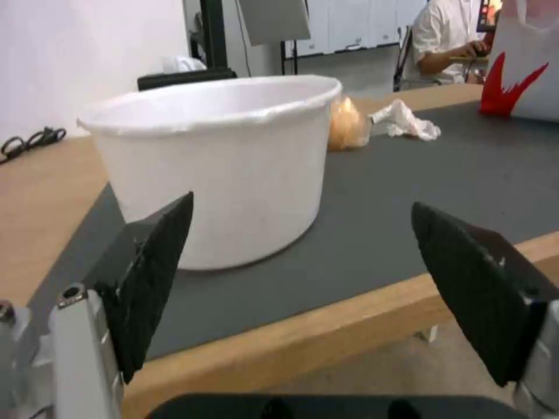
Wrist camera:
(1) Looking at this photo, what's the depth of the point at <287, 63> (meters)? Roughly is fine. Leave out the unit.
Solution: 2.75
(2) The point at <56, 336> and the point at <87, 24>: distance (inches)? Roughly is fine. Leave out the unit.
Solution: 30
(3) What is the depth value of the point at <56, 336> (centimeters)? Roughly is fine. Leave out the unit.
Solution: 7
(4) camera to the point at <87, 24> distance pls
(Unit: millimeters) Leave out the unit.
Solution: 639
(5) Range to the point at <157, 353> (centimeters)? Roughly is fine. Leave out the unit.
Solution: 17
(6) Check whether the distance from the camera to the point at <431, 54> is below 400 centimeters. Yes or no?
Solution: yes
